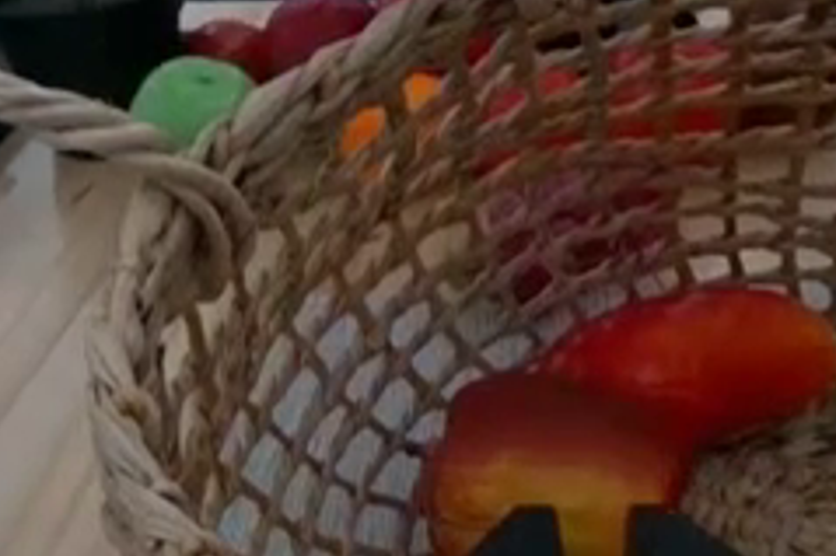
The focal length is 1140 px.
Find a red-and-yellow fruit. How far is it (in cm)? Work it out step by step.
Pixel: (711, 354)
Edges: (669, 294), (719, 443)
Size in the image = √((719 − 669)² + (443 − 294)²) = 157 px
True size ≈ 4.6 cm
Distance = focal length × true size / size in the image = 1140 × 4.6 / 157 = 33.4 cm
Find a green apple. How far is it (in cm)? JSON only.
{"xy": [190, 96], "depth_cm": 61.4}
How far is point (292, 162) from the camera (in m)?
0.274
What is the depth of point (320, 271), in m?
0.295
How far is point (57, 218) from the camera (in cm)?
64.6
